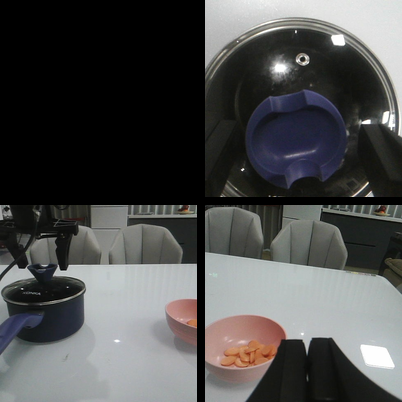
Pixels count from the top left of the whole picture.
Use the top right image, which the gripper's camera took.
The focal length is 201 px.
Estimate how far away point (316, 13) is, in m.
0.252
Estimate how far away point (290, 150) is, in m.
0.122
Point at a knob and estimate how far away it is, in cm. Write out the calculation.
Position in the image: (297, 139)
Edges: (246, 149), (345, 129)
Apparent span = sqrt((345 - 246)^2 + (149 - 129)^2) = 101 px
Real span: about 5.9 cm
Distance from the camera = focal length * real span / apparent span = 201 * 5.9 / 101 = 11.7 cm
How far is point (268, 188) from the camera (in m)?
0.172
